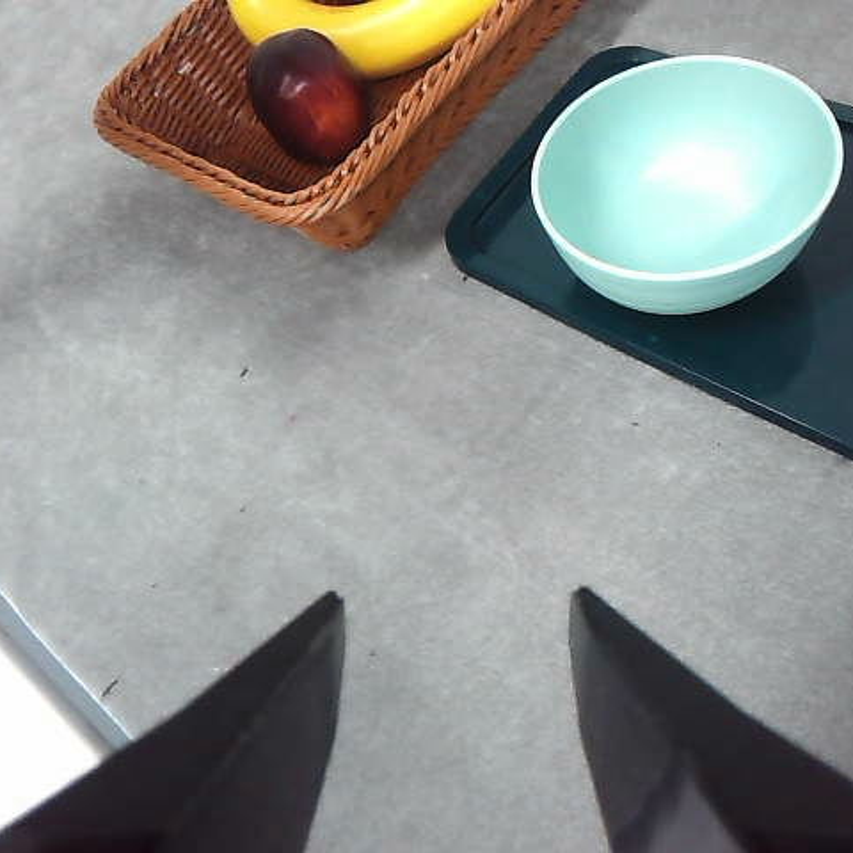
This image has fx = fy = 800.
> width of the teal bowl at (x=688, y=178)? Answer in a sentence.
The teal bowl at (x=688, y=178) is approximately 0.118 metres in width.
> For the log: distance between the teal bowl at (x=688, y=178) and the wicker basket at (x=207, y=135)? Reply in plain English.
Straight-line distance, the teal bowl at (x=688, y=178) to the wicker basket at (x=207, y=135): 0.283 metres.
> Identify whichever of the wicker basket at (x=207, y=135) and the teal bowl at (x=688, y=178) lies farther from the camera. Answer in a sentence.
Between the wicker basket at (x=207, y=135) and the teal bowl at (x=688, y=178), the more distant from the lens is the wicker basket.
